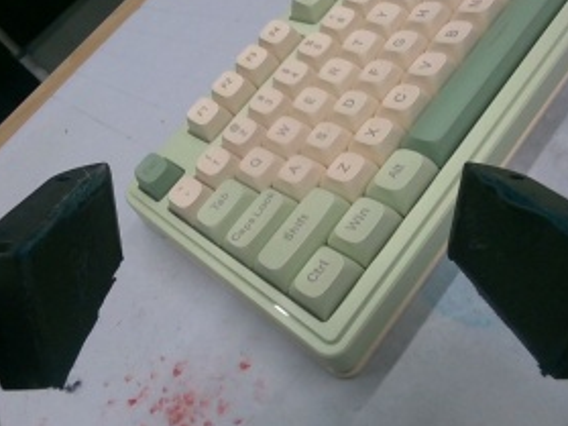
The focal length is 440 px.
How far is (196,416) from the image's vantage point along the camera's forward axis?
171 mm

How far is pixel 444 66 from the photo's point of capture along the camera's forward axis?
0.18 m

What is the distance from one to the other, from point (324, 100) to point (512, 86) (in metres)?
0.07

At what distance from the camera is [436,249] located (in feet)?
0.53

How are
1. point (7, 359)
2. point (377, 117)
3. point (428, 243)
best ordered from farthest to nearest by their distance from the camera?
point (377, 117) > point (428, 243) > point (7, 359)

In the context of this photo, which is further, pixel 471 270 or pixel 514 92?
pixel 514 92

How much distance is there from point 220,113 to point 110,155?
12.5 centimetres

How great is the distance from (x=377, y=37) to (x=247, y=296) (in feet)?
0.43

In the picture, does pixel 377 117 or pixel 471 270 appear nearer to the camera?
pixel 471 270

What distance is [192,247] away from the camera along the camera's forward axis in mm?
187

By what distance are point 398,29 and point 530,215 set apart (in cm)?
15.3

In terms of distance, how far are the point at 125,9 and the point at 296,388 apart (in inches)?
18.32

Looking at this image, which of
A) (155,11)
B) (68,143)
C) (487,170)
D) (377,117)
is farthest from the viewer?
(155,11)

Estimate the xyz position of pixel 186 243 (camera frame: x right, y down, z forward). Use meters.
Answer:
(-0.043, 0.013, 0.190)

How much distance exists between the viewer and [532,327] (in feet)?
0.27

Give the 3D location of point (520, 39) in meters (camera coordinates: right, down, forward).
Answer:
(0.091, -0.067, 0.175)

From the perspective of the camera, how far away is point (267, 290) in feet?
0.53

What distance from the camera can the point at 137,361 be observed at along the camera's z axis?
19.7 cm

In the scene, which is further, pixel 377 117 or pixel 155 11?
pixel 155 11

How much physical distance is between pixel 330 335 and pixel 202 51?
0.25m

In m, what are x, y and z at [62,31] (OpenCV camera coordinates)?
(-0.773, -0.630, 1.500)

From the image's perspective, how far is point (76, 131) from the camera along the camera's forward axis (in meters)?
0.34

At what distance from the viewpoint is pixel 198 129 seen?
215 mm
